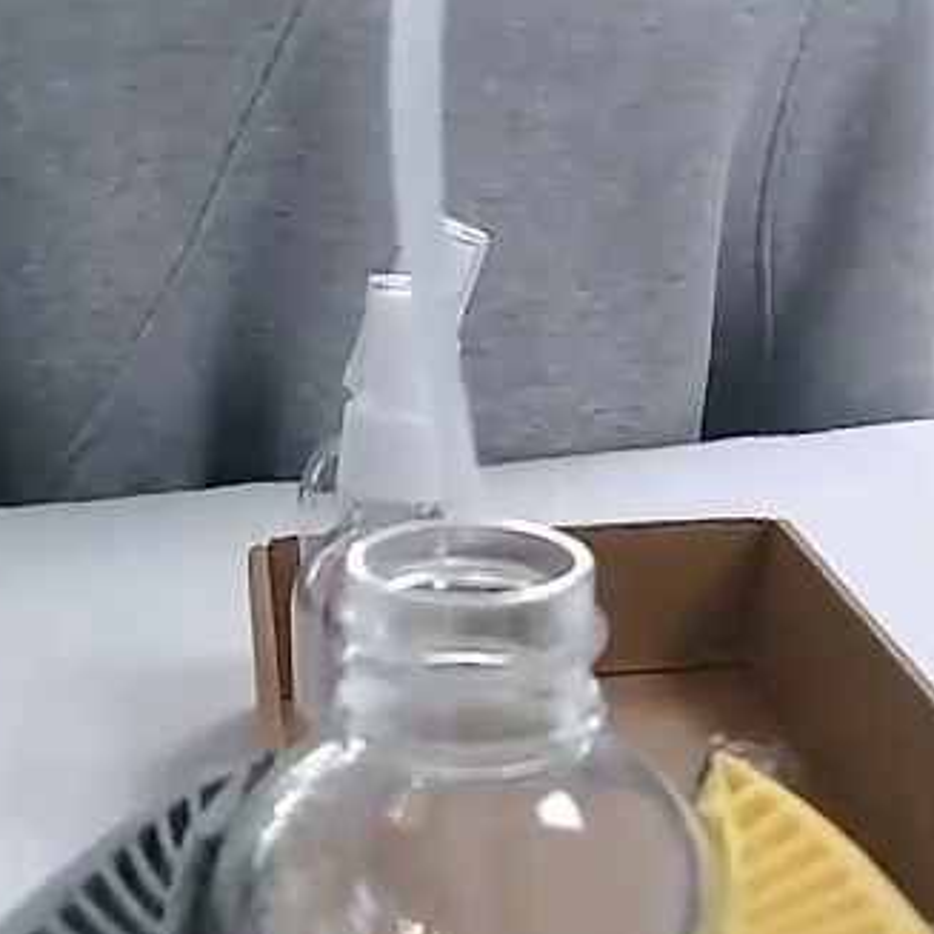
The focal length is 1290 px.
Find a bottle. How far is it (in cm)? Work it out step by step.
Position in the image: (464, 926)
Edge pixels: (218, 860), (710, 866)
Size in the image = sqrt((710 - 218)**2 + (866 - 860)**2) = 492 px
Physical size ~ 3.9 cm
Distance = focal length * physical size / size in the image = 1290 * 3.9 / 492 = 10.2 cm
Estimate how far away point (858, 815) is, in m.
0.305
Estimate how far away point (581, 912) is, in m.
0.097
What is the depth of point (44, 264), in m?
0.465
